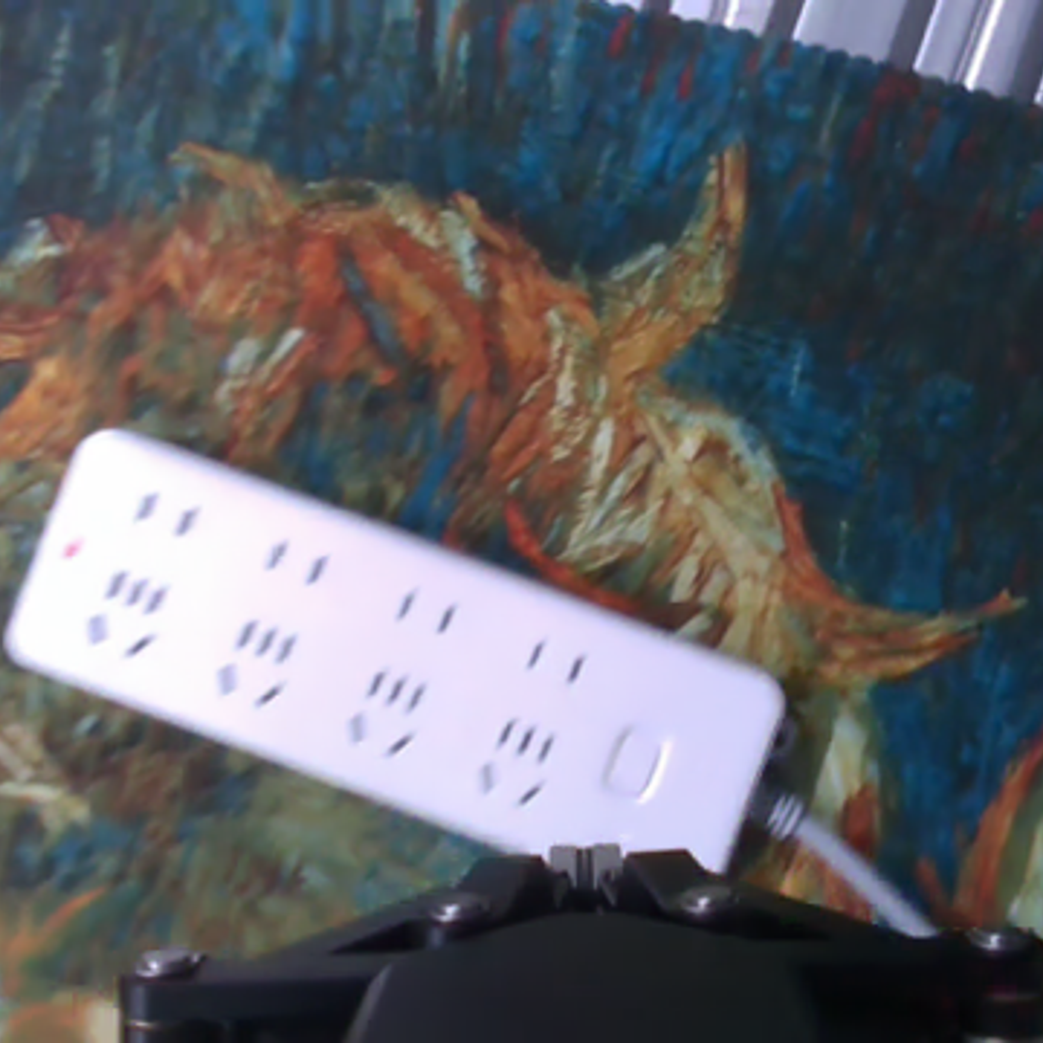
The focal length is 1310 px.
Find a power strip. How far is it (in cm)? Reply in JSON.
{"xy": [230, 606], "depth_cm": 39.5}
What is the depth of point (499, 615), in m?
0.394
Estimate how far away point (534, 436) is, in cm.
42.3
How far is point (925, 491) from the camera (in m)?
0.419
